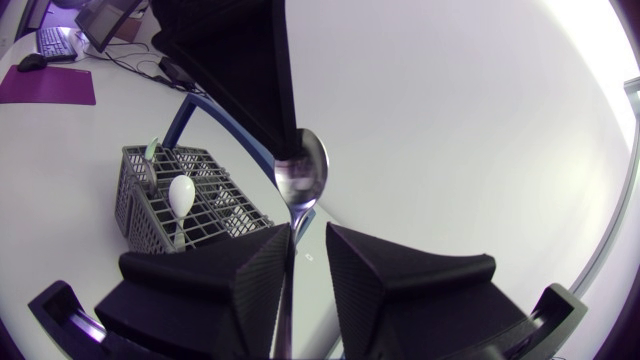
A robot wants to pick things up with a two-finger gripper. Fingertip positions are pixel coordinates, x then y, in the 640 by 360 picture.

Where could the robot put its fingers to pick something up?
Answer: [[131, 192], [162, 181]]

